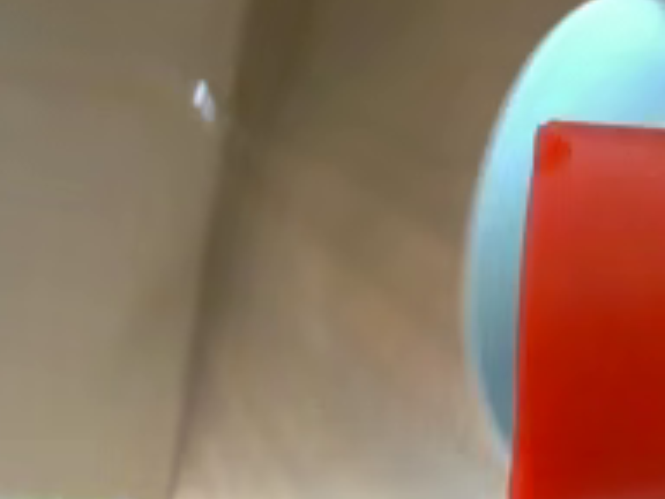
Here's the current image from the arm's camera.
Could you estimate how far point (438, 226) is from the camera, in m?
Its depth is about 0.574 m.
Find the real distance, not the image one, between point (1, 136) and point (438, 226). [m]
0.568 m or so.
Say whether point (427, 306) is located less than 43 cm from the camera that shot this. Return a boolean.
false
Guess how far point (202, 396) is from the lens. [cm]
Roughly 103.4 cm from the viewpoint.
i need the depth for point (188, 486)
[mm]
Approximately 1055 mm.
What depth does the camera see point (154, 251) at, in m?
Depth: 1.085 m.
